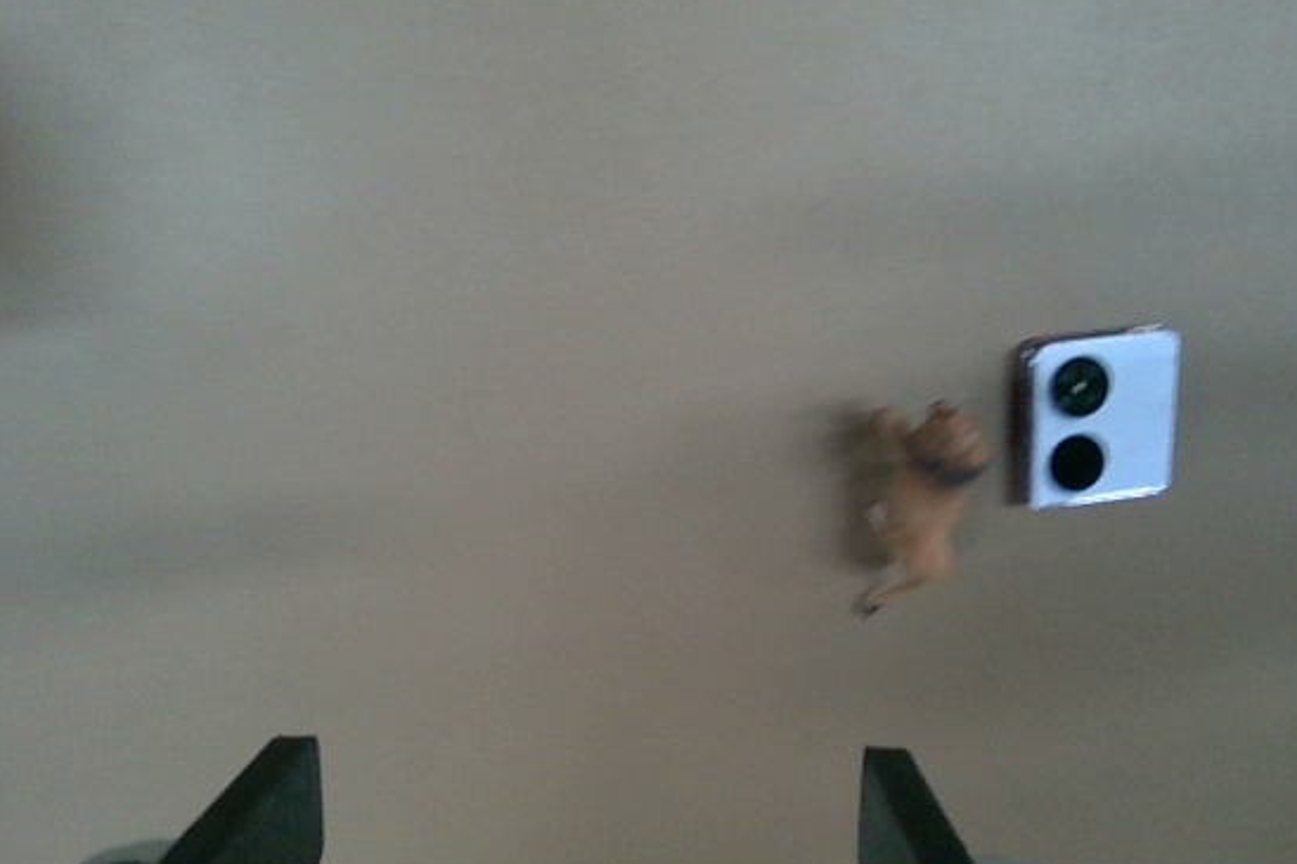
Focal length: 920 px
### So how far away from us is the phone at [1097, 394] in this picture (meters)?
0.457 meters.

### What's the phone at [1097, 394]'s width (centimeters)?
It measures about 8.3 centimeters.

